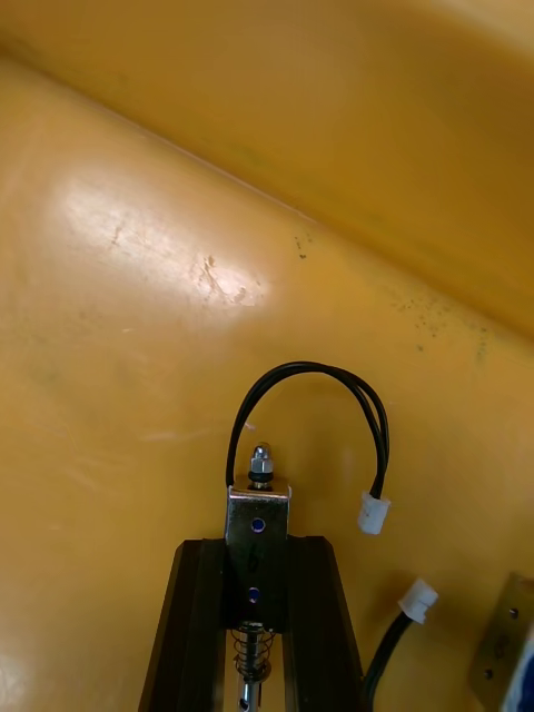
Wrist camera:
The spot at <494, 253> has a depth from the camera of 8.6 cm.
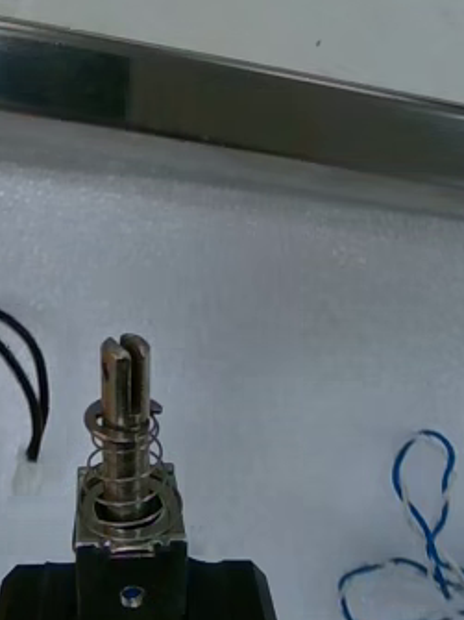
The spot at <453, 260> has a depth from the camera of 14.9 cm.
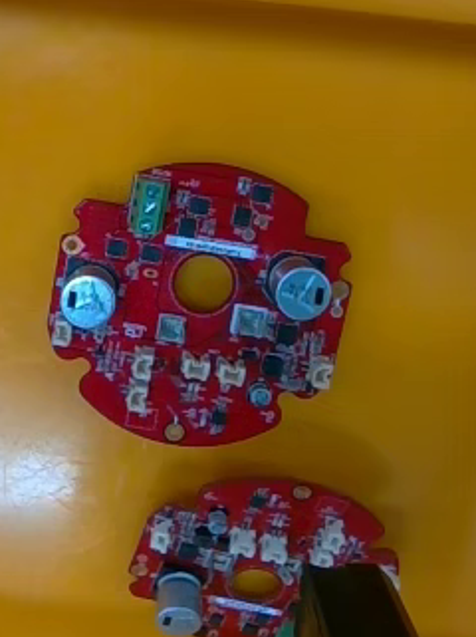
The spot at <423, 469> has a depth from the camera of 29.2 cm.
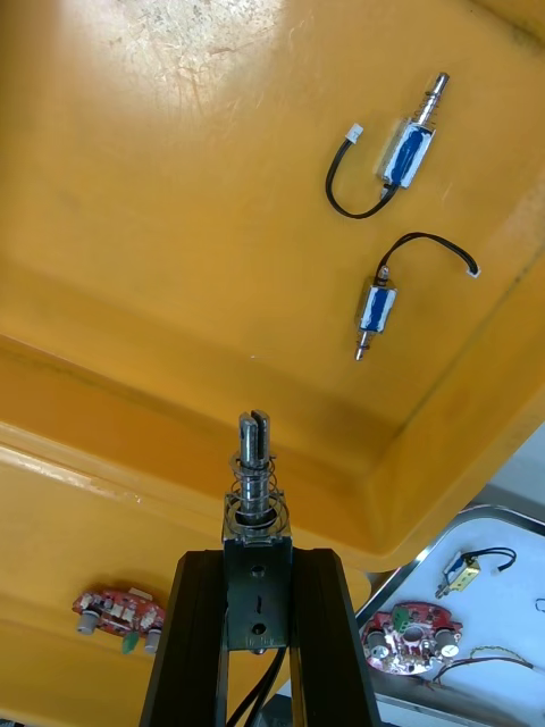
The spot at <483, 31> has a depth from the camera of 20.6 cm.
